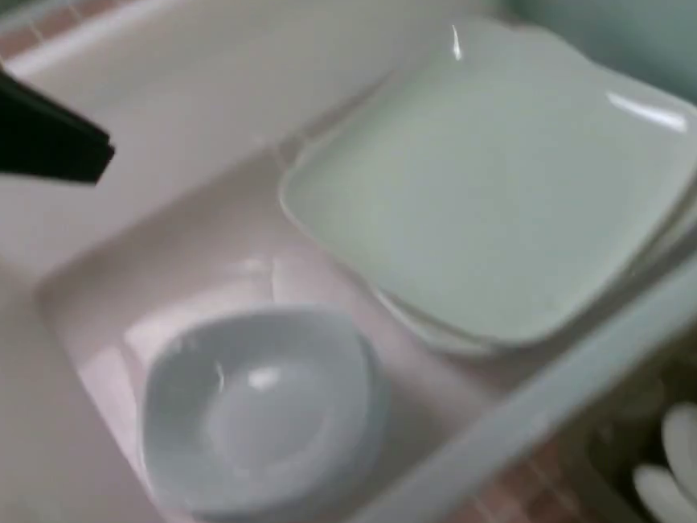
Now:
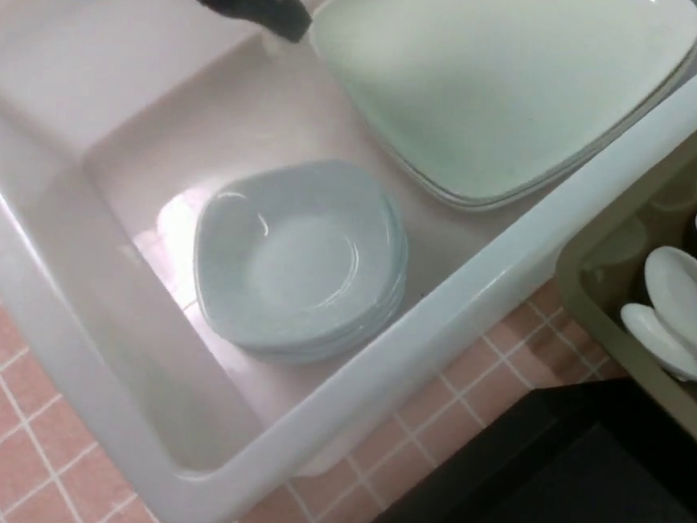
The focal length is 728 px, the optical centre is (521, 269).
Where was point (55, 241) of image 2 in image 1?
out of view
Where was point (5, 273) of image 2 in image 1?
out of view
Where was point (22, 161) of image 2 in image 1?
out of view
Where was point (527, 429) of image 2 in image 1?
out of view
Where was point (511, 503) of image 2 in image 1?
out of view
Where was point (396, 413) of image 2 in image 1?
out of view
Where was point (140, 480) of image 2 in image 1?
out of view
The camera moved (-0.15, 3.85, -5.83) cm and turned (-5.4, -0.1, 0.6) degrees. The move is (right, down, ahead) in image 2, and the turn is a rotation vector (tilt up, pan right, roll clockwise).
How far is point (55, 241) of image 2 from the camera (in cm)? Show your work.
In image 1: out of view, so can't triangulate
Depth ≈ 42.3 cm
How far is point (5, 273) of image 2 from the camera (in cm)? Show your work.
In image 1: out of view, so can't triangulate
Depth ≈ 38.4 cm
